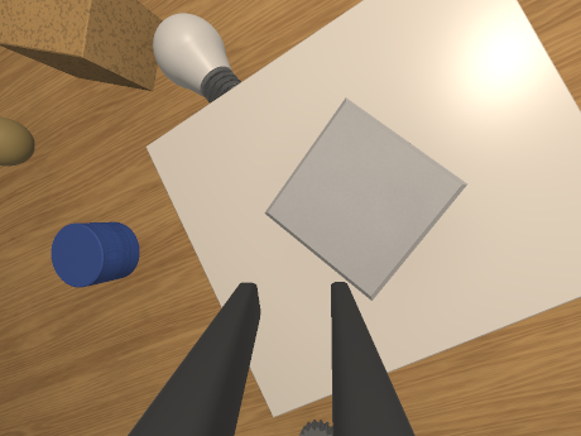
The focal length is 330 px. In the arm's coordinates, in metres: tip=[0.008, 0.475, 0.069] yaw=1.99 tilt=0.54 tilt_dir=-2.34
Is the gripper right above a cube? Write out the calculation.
Cube: pixel (363, 199)
Spot straight below the gripper: (341, 261)
Error right in the picture ≈ 0.017 m
Error up in the picture ≈ 0.029 m
Picture right, in the arm's axes = (cos(yaw), sin(yaw)) = (cos(1.99), sin(1.99)) = (-0.407, 0.913)
Picture up, in the arm's axes = (-sin(yaw), cos(yaw)) = (-0.913, -0.407)
Move = error right * picture right + error up * picture up = 0.017 * (-0.407, 0.913) + 0.029 * (-0.913, -0.407) = (-0.033, 0.004) m
New position = tip + move = (0.008, 0.475) + (-0.033, 0.004) = (-0.025, 0.479) m
Length of the move = sqrt((-0.033)^2 + 0.004^2) = 0.033 m
Lined up (within 0.02 m)? 0.033 >= 0.02, so no
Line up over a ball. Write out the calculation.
Ball: pixel (1, 140)
Spot straight below the gripper: (341, 261)
Error right in the picture ≈ -0.273 m
Error up in the picture ≈ 0.082 m
Picture right, in the arm's axes = (cos(yaw), sin(yaw)) = (cos(1.99), sin(1.99)) = (-0.407, 0.913)
Picture up, in the arm's axes = (-sin(yaw), cos(yaw)) = (-0.913, -0.407)
Move = error right * picture right + error up * picture up = -0.273 * (-0.407, 0.913) + 0.082 * (-0.913, -0.407) = (0.036, -0.283) m
New position = tip + move = (0.008, 0.475) + (0.036, -0.283) = (0.044, 0.192) m
Length of the move = sqrt(0.036^2 + (-0.283)^2) = 0.285 m
Lined up before the move (within 0.02 m)? 0.285 >= 0.02, so no
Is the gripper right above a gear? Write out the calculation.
Gear: pixel (318, 434)
Spot straight below the gripper: (341, 261)
Error right in the picture ≈ -0.027 m
Error up in the picture ≈ -0.130 m
Picture right, in the arm's axes = (cos(yaw), sin(yaw)) = (cos(1.99), sin(1.99)) = (-0.407, 0.913)
Picture up, in the arm's axes = (-sin(yaw), cos(yaw)) = (-0.913, -0.407)
Move = error right * picture right + error up * picture up = -0.027 * (-0.407, 0.913) + (-0.130) * (-0.913, -0.407) = (0.130, 0.028) m
New position = tip + move = (0.008, 0.475) + (0.130, 0.028) = (0.138, 0.503) m
Length of the move = sqrt(0.130^2 + 0.028^2) = 0.133 m
Lined up (within 0.02 m)? 0.133 >= 0.02, so no
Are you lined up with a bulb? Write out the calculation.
Bulb: pixel (193, 56)
Spot straight below the gripper: (341, 261)
Error right in the picture ≈ -0.097 m
Error up in the picture ≈ 0.123 m
Picture right, in the arm's axes = (cos(yaw), sin(yaw)) = (cos(1.99), sin(1.99)) = (-0.407, 0.913)
Picture up, in the arm's axes = (-sin(yaw), cos(yaw)) = (-0.913, -0.407)
Move = error right * picture right + error up * picture up = -0.097 * (-0.407, 0.913) + 0.123 * (-0.913, -0.407) = (-0.073, -0.139) m
New position = tip + move = (0.008, 0.475) + (-0.073, -0.139) = (-0.065, 0.336) m
Length of the move = sqrt((-0.073)^2 + (-0.139)^2) = 0.157 m
Lined up (within 0.02 m)? 0.157 >= 0.02, so no
